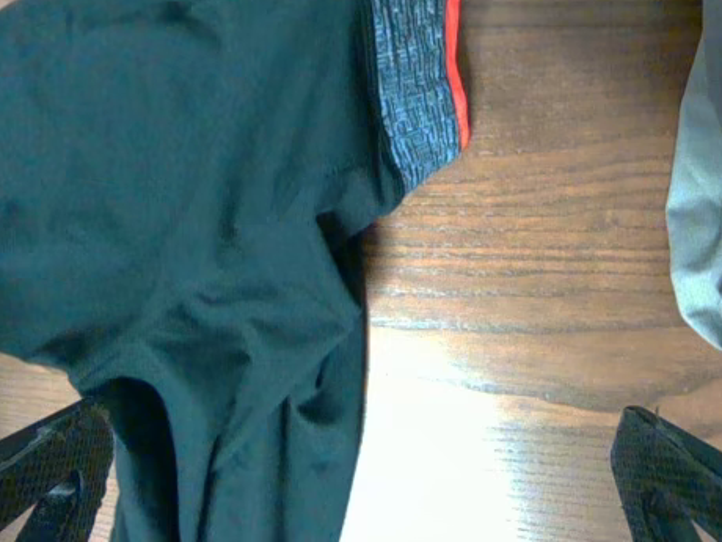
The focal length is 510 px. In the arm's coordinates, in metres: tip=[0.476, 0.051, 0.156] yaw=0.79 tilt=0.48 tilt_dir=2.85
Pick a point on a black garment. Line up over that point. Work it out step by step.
Black garment: pixel (142, 150)
Where the gripper would land: (442, 324)
Offset right in the picture ~ -0.171 m
Offset up in the picture ~ 0.095 m
Picture right, in the arm's axes = (cos(yaw), sin(yaw)) = (cos(0.79), sin(0.79)) = (0.704, 0.710)
Picture up, in the arm's axes = (-sin(yaw), cos(yaw)) = (-0.710, 0.704)
Move = offset right * picture right + offset up * picture up = -0.171 * (0.704, 0.710) + 0.095 * (-0.710, 0.704) = (-0.188, -0.055) m
Target = tip + move = (0.476, 0.051) + (-0.188, -0.055) = (0.288, -0.004) m
Distance to move = sqrt((-0.188)**2 + (-0.055)**2) = 0.196 m
Lined up already (within 0.02 m)? 0.196 >= 0.02, so no
